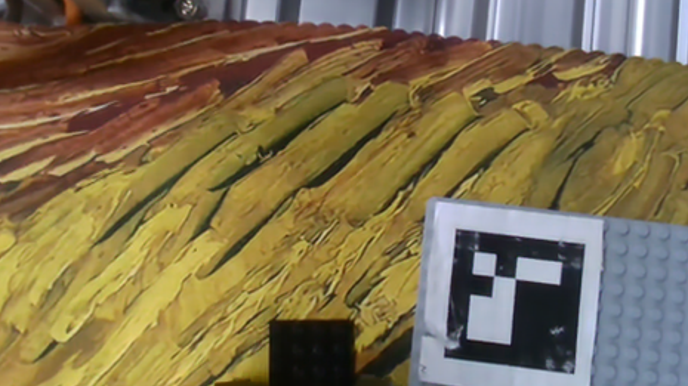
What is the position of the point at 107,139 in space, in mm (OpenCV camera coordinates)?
(-95, -21, 265)

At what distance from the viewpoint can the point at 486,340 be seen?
25.9 centimetres

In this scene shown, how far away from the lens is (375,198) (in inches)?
10.47

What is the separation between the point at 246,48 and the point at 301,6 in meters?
0.03

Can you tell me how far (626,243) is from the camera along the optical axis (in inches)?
10.43

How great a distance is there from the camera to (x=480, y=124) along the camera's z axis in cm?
27.0

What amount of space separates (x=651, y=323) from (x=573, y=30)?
0.391 feet

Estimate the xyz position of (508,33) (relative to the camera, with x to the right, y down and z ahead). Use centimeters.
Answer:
(6.6, -6.5, 27.5)

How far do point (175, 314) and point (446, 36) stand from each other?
0.15 m

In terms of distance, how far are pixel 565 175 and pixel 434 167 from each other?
0.169ft

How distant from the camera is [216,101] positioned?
26.8 centimetres

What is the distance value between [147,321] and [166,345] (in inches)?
0.47

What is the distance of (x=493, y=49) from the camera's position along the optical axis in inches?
10.75

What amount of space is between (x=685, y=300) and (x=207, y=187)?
0.19 m

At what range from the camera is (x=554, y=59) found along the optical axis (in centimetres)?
27.2

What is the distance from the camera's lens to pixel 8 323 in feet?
0.84

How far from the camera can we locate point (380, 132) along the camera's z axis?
26.9cm

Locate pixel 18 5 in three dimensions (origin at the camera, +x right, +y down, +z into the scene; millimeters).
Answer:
(-112, -65, 227)
